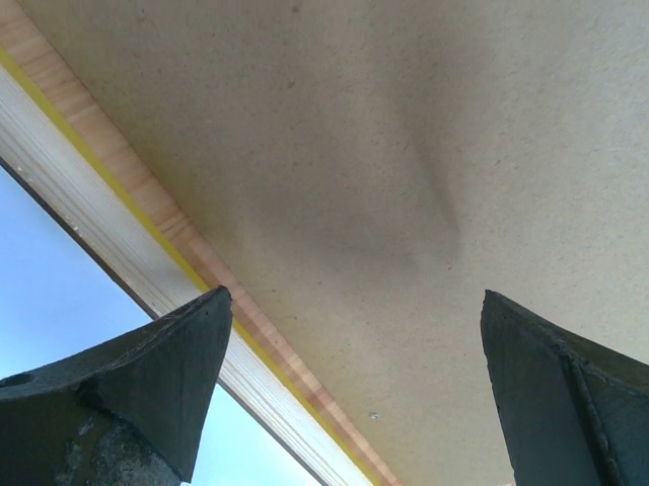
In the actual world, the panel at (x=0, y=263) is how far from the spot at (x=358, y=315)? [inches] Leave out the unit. 5.4
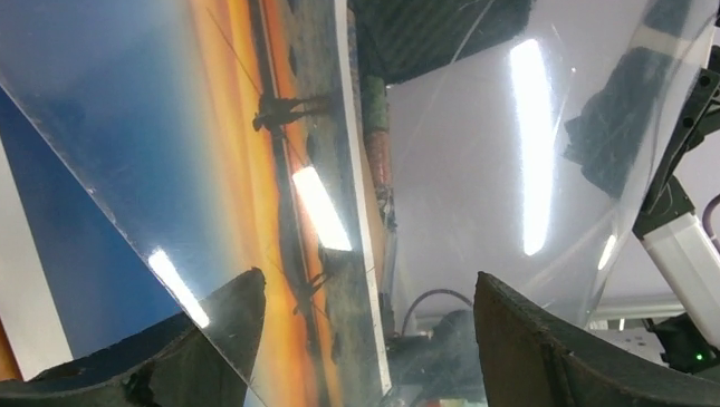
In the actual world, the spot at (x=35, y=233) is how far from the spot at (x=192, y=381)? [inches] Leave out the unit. 3.9
